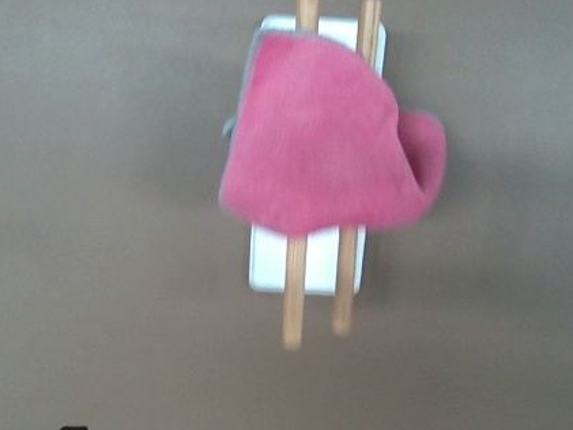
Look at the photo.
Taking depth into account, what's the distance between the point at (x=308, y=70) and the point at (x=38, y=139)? The point at (x=308, y=70) and the point at (x=38, y=139) sit about 278 millimeters from each other.
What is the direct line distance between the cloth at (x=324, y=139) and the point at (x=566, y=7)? The distance of the cloth at (x=324, y=139) from the point at (x=566, y=7) is about 273 millimeters.
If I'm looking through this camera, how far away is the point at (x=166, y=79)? The point at (x=166, y=79) sits 472 millimeters from the camera.
